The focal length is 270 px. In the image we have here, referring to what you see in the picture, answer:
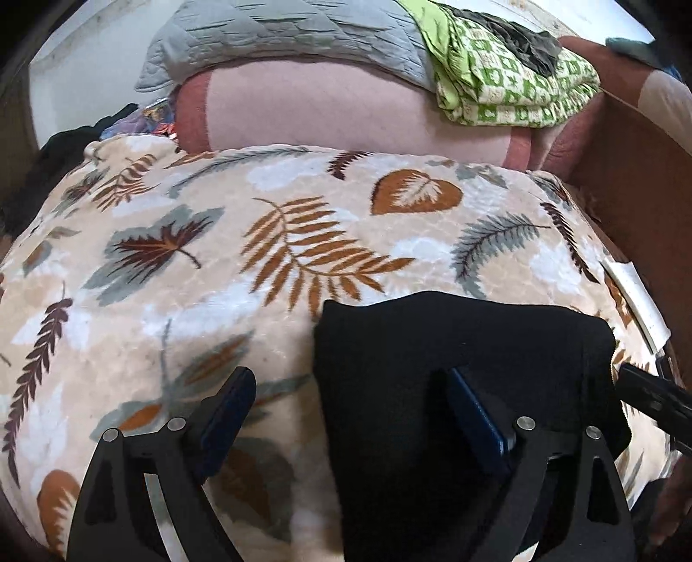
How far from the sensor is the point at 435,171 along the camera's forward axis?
390mm

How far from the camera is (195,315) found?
181 millimetres

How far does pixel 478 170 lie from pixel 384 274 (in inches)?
14.64

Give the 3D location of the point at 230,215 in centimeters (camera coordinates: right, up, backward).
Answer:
(-13.0, 8.7, -26.0)

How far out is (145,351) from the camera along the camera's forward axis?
0.154 meters

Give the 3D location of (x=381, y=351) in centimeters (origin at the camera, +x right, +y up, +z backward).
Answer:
(1.5, -2.7, -12.5)

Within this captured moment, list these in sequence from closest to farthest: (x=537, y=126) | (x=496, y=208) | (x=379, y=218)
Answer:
1. (x=379, y=218)
2. (x=496, y=208)
3. (x=537, y=126)

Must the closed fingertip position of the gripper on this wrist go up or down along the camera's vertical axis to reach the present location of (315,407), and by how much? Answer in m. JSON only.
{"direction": "down", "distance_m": 0.036}

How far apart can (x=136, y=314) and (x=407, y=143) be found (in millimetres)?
503

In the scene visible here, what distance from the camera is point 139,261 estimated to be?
20.4 centimetres

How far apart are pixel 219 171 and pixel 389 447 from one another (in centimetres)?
38.6

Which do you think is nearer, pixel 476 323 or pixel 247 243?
pixel 476 323

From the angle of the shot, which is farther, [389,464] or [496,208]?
[496,208]

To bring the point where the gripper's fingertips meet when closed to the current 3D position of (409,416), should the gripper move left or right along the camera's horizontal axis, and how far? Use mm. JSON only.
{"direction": "right", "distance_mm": 27}

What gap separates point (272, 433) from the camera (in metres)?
0.141

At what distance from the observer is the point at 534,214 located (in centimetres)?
34.5

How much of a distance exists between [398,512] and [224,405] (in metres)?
0.086

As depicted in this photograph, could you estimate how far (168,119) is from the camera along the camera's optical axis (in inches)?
14.33

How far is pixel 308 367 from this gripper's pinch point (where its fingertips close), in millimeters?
51

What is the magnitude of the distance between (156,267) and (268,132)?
1.122 feet

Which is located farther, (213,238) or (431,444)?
(213,238)

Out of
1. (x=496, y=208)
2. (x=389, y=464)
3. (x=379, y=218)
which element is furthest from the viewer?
(x=496, y=208)

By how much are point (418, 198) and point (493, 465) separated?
31.9 centimetres

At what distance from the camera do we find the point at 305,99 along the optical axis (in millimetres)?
376

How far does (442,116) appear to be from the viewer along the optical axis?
402mm

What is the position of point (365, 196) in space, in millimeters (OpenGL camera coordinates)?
(19, 118, -305)

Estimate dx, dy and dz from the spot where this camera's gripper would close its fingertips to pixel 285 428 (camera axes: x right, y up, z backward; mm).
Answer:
(-39, -46, -13)
